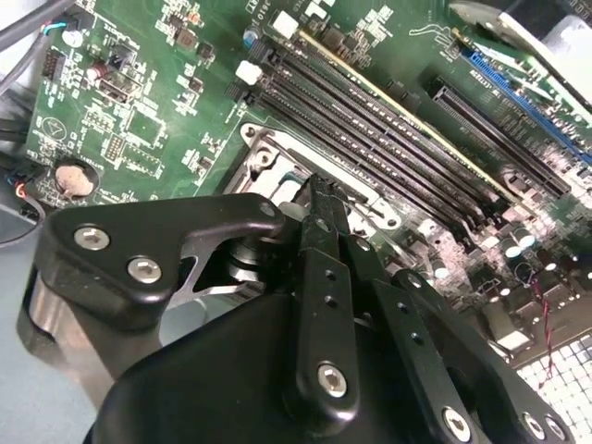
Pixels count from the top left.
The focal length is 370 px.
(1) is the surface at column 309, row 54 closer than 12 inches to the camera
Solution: yes
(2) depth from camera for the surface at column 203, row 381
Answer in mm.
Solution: 60 millimetres
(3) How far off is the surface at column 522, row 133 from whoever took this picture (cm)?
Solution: 17.6 centimetres
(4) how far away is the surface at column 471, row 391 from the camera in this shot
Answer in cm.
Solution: 8.8 centimetres
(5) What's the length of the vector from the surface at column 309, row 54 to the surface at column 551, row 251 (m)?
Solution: 0.181 metres
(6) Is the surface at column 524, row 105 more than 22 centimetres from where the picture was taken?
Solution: no
